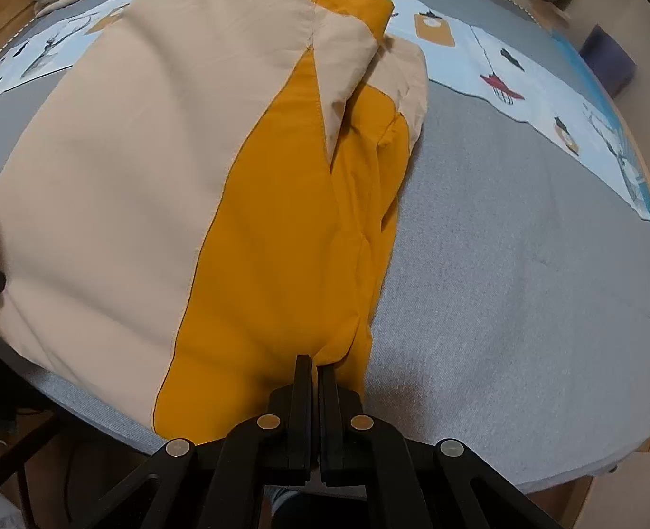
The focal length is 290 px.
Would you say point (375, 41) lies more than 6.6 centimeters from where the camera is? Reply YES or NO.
YES
